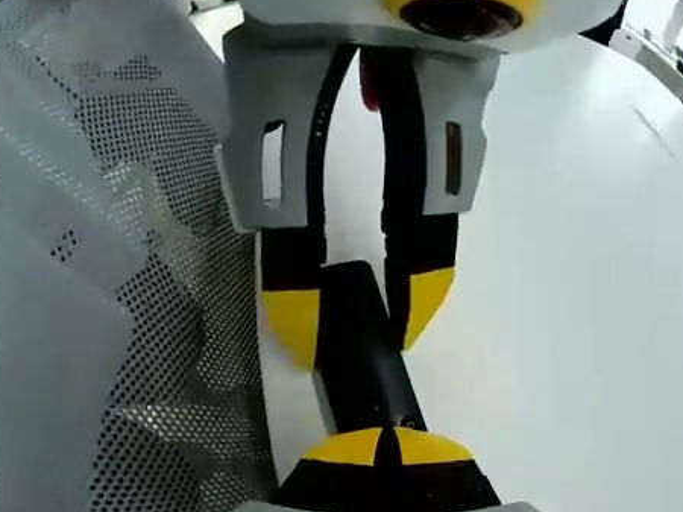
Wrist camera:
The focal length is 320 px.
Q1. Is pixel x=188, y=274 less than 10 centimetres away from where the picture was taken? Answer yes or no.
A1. No.

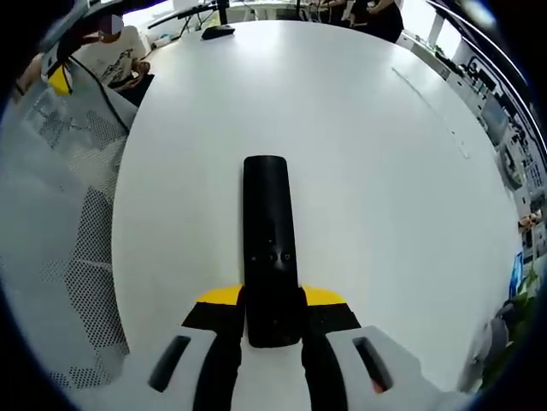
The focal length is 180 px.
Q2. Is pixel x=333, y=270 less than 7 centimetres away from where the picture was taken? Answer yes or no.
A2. No.

